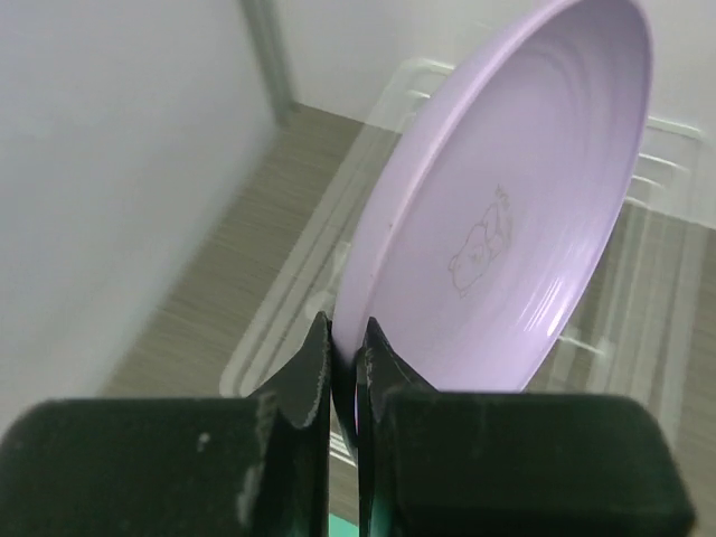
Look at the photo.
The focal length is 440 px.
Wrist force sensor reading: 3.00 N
(1) Tell me: the lavender plate at (x=505, y=213) or the point at (x=162, y=271), which is nearer the camera?
Solution: lavender plate at (x=505, y=213)
(2) From the camera, how far is the point at (x=310, y=231)? Answer in centimeters.
Solution: 51.4
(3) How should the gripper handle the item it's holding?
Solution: Grip the rim firmly but gently.
(4) Estimate depth: the point at (x=133, y=19). Answer in centimeters.
Solution: 37.9
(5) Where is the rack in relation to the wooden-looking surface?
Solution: The rack is on the wooden-looking surface.
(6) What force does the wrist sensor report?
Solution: 3.00 N
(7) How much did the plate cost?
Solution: Can't tell from the photo.
